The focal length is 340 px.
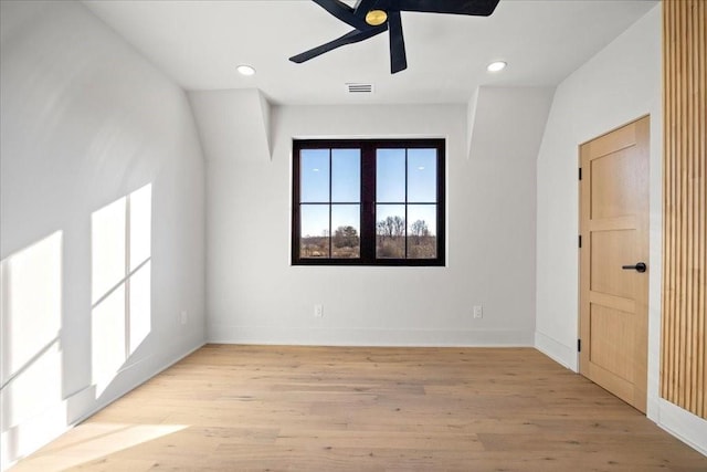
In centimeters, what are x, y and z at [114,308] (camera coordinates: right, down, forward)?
(-167, 51, 238)

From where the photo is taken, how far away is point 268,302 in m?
3.66

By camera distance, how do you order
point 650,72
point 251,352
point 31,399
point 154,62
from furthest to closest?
point 251,352
point 154,62
point 650,72
point 31,399

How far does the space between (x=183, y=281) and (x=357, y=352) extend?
5.95ft

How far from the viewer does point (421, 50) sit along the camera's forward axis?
8.43ft

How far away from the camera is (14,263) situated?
1700mm

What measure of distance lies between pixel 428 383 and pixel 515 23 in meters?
2.62

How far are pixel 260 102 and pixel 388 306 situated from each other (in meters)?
2.44

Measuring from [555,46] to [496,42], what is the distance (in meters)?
0.47

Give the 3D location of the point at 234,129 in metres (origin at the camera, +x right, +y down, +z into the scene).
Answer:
(-1.22, -1.09, 3.50)

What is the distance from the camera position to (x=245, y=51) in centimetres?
260

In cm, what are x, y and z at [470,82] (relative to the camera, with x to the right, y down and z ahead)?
(106, -140, 312)

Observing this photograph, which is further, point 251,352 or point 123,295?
point 251,352

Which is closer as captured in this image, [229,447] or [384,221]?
[229,447]

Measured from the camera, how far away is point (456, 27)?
7.50 feet

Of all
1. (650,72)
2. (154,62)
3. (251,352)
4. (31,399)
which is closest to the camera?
(31,399)

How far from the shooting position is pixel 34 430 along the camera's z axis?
5.90 ft

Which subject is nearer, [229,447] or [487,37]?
[229,447]

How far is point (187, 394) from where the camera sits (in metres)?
2.46

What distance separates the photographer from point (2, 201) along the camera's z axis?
1639 mm

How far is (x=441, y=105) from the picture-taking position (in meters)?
3.60

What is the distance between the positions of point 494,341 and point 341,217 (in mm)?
2068

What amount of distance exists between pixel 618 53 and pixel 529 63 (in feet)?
1.90
